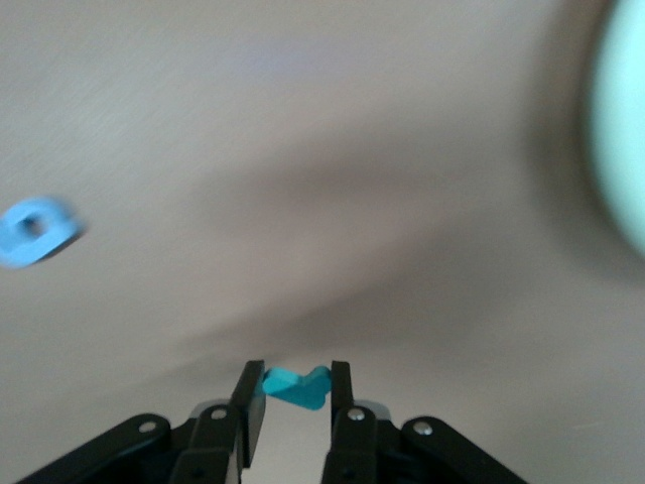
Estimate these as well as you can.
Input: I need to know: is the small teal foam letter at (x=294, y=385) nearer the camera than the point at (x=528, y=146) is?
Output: yes
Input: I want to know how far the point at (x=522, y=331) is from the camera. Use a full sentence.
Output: The distance between the lens and the point at (x=522, y=331) is 0.221 m.
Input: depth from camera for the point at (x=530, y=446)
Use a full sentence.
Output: From the viewpoint of this photo, the point at (x=530, y=446) is 0.241 m away.
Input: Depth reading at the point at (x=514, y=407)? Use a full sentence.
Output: Relative to the camera, the point at (x=514, y=407) sits at a depth of 0.233 m.
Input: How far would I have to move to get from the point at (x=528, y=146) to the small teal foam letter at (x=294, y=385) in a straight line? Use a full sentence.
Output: The 3D distance between the point at (x=528, y=146) and the small teal foam letter at (x=294, y=385) comes to 0.161 m.
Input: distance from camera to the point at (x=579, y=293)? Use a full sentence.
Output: The range from the camera to the point at (x=579, y=293) is 0.219 m.
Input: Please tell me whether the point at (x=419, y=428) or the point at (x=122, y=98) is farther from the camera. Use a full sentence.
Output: Comparing the point at (x=122, y=98) and the point at (x=419, y=428), the more distant object is the point at (x=122, y=98).
